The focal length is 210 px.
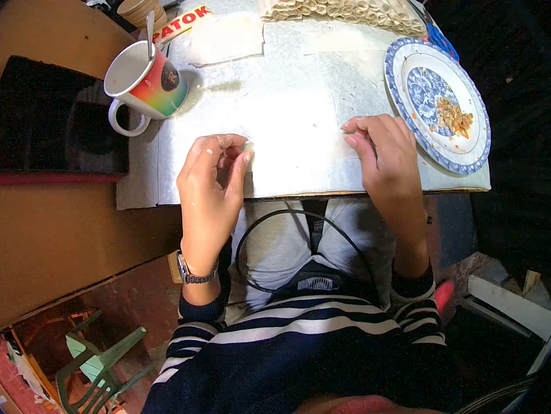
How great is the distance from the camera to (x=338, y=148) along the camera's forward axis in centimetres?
24.0

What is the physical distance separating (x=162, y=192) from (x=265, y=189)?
0.457ft

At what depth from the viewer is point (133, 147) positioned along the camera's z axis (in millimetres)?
255

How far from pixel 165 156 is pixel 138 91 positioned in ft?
0.340

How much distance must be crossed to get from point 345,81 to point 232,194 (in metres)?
0.210

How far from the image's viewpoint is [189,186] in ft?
0.579

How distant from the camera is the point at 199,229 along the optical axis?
19.0 cm

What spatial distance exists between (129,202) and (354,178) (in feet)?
1.012

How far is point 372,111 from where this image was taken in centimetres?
23.6

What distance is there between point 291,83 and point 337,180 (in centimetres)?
13.8

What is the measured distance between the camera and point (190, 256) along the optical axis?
0.203 meters

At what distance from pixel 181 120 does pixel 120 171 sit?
0.415ft

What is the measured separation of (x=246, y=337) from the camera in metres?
0.228

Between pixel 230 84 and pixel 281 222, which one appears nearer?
pixel 230 84

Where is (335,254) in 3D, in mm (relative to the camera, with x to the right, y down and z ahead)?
(125, 96, 420)

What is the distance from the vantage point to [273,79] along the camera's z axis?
24.2 cm

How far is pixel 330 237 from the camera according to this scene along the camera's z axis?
1.441 feet

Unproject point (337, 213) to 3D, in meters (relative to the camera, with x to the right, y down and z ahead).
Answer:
(0.128, 0.013, 0.428)

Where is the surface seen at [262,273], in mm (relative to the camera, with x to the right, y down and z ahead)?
(-24, 126, 391)
